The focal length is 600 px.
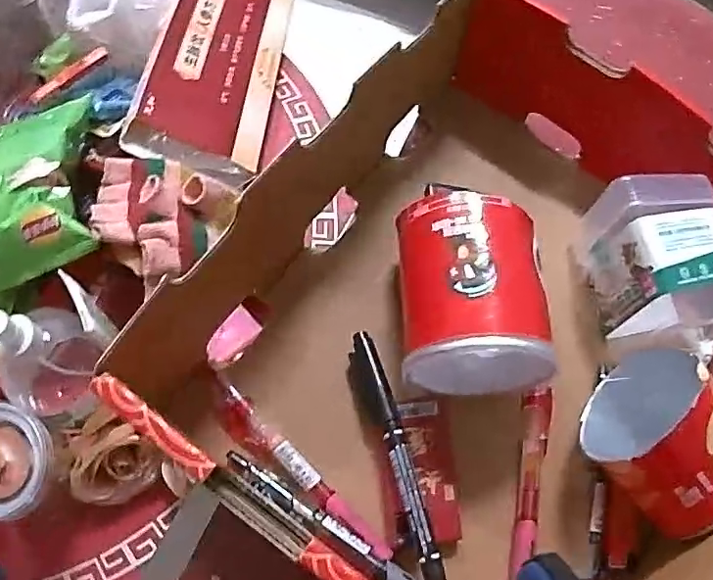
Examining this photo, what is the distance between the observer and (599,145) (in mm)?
334

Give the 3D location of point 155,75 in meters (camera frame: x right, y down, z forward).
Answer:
(-0.170, -0.197, 0.494)

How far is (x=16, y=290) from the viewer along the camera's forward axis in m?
0.413

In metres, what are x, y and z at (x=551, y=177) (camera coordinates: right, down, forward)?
(0.119, -0.070, 0.348)

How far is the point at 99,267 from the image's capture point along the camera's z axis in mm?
439

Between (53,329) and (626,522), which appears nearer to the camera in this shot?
(626,522)

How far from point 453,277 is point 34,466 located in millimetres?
294

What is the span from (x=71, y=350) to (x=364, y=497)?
0.250 metres

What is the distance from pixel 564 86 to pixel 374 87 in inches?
4.83

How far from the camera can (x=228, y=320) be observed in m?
0.287

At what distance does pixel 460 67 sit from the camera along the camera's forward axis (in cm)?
35.7

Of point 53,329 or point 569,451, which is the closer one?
point 569,451

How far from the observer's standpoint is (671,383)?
23.3 centimetres

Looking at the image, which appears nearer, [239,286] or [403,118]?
[239,286]

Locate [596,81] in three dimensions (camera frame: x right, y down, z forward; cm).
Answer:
(13.5, -11.8, 30.3)

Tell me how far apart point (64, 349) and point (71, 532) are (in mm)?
153

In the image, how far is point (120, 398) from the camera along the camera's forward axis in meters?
0.187

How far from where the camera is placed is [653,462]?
216 millimetres

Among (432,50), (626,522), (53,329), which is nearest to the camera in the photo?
(626,522)

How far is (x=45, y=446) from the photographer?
351mm

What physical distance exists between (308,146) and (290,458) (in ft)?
0.445

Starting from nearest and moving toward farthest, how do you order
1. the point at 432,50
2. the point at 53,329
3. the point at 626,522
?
the point at 626,522 < the point at 432,50 < the point at 53,329

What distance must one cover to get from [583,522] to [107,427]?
0.329 meters
